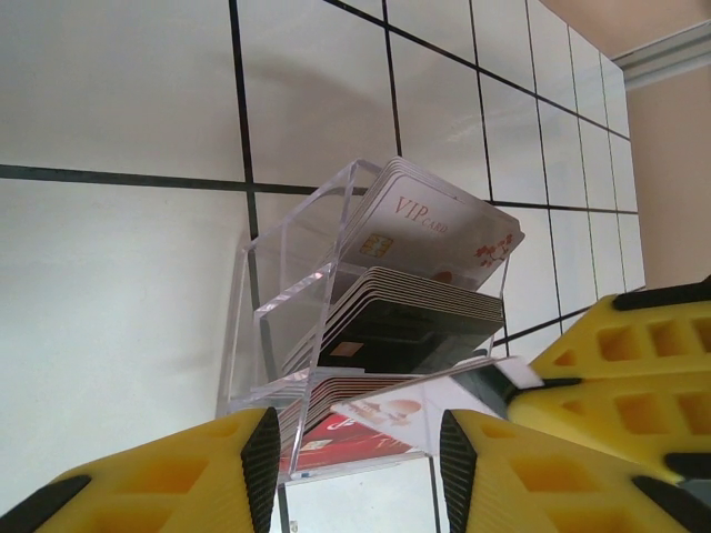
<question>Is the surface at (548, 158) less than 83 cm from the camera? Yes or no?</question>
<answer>Yes</answer>
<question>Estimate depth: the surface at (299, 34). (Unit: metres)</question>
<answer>Around 0.208 m.</answer>
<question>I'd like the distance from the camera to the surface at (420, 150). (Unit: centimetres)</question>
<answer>The surface at (420, 150) sits about 26.7 cm away.</answer>
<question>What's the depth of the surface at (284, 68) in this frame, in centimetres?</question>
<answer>The depth is 20.1 cm.</answer>
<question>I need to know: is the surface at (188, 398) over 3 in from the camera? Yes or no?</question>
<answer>Yes</answer>
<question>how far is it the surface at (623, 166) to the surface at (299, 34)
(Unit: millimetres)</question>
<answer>Around 519 mm, point to point.</answer>
